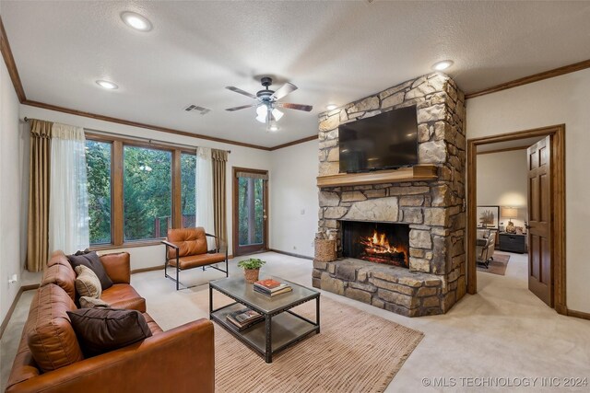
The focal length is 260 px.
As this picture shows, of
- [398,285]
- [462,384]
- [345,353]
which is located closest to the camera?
[462,384]

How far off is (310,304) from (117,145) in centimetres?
416

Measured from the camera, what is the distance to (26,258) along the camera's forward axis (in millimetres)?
3646

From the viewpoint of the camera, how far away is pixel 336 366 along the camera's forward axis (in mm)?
2033

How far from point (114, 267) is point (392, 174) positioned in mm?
3348

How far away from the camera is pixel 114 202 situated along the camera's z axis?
4.54 m

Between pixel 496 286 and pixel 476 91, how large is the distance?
281cm

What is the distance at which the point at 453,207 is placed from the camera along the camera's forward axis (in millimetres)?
3146

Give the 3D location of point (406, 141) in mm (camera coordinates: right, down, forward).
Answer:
(1344, -669, 3176)

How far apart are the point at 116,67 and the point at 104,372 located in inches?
115

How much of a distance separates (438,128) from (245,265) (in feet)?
8.62

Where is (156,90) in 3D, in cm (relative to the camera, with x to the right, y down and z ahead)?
(-178, -136, 338)

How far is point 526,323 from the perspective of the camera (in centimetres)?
271

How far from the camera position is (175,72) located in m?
2.90

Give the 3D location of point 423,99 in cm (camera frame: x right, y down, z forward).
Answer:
(151, -113, 308)

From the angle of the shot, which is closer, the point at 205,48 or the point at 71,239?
the point at 205,48

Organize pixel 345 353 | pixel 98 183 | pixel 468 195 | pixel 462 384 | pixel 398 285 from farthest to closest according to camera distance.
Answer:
pixel 98 183, pixel 468 195, pixel 398 285, pixel 345 353, pixel 462 384

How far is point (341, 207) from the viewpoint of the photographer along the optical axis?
12.9 ft

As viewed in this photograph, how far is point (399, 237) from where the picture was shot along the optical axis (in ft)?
11.9

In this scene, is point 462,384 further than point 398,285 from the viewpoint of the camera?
No

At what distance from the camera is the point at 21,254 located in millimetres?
3602

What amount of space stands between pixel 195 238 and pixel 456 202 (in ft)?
13.3

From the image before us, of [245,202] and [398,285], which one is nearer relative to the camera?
[398,285]
